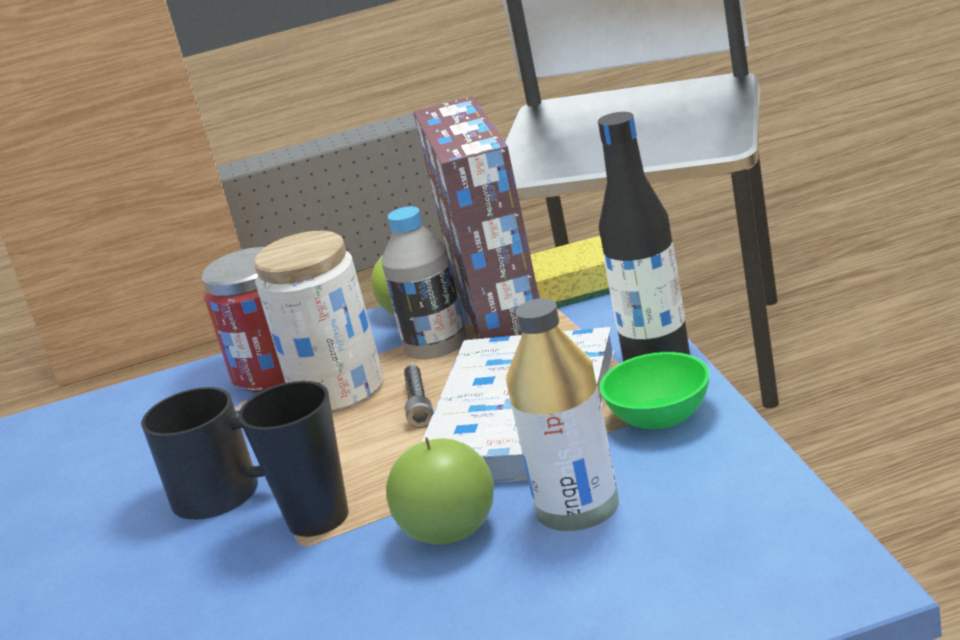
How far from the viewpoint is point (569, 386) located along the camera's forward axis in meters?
1.017

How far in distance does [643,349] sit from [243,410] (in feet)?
1.150

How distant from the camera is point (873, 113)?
3.521 m

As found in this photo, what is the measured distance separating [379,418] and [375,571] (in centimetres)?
23.2

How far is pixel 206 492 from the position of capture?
1180 millimetres

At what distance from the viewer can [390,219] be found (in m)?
1.327

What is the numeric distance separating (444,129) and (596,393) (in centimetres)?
39.7

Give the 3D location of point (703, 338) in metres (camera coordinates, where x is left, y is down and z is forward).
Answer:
(-0.419, 0.035, 2.673)

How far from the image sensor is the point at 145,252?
299.5 cm

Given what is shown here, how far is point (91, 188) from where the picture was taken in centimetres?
291.6

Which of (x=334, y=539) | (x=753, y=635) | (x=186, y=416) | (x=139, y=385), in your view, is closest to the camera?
(x=753, y=635)

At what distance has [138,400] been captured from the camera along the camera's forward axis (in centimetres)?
141.9

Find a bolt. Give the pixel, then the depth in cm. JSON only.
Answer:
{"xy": [416, 399], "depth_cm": 124.8}

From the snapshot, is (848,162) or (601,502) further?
(848,162)

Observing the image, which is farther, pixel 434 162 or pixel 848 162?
pixel 848 162

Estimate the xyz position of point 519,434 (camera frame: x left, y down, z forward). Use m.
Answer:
(-0.029, 0.085, 1.055)

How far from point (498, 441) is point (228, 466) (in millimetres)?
226

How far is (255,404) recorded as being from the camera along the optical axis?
1130mm

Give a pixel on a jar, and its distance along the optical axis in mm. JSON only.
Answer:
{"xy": [318, 316], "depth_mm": 1263}
